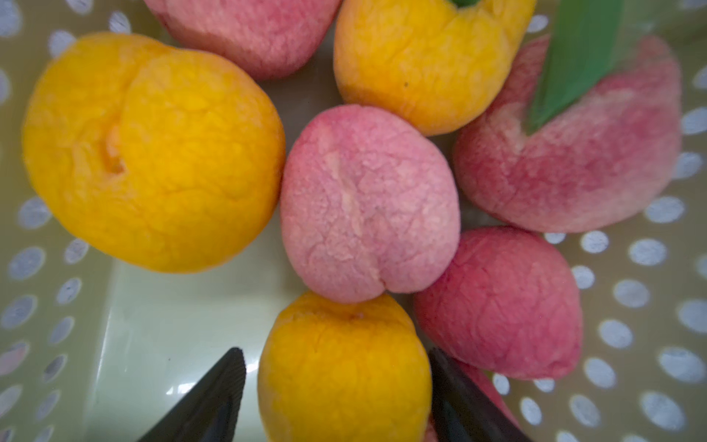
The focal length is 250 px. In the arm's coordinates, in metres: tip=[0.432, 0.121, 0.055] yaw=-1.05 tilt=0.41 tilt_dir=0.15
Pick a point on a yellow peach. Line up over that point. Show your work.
Yellow peach: at (344, 382)
Going straight down, the gripper lands at: (339, 362)
Gap right in the picture ≈ -0.002 m
Gap up in the picture ≈ 0.010 m (measured parallel to the ground, though from here the point appears below the landing spot)
Picture right, in the arm's axes = (cos(yaw), sin(yaw)) = (cos(-1.05), sin(-1.05)) = (0.498, -0.867)
Picture up, in the arm's axes = (-sin(yaw), cos(yaw)) = (0.867, 0.498)
Move = gap right * picture right + gap up * picture up = -0.002 * (0.498, -0.867) + 0.010 * (0.867, 0.498) = (0.008, 0.007) m
Goal = tip + move = (0.432, 0.121) + (0.008, 0.007) = (0.440, 0.128) m
Distance to move = sqrt(0.008^2 + 0.007^2) = 0.011 m
Lined up already (within 0.02 m)? 0.011 < 0.02, so yes
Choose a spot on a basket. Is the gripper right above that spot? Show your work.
Basket: at (46, 307)
Going straight down, the gripper lands at: (339, 362)
Gap right in the picture ≈ -0.101 m
Gap up in the picture ≈ 0.022 m
Picture right, in the arm's axes = (cos(yaw), sin(yaw)) = (cos(-1.05), sin(-1.05)) = (0.498, -0.867)
Picture up, in the arm's axes = (-sin(yaw), cos(yaw)) = (0.867, 0.498)
Move = gap right * picture right + gap up * picture up = -0.101 * (0.498, -0.867) + 0.022 * (0.867, 0.498) = (-0.031, 0.099) m
Goal = tip + move = (0.432, 0.121) + (-0.031, 0.099) = (0.401, 0.220) m
Distance to move = sqrt((-0.031)^2 + 0.099^2) = 0.104 m
Lined up (within 0.02 m)? 0.104 >= 0.02, so no
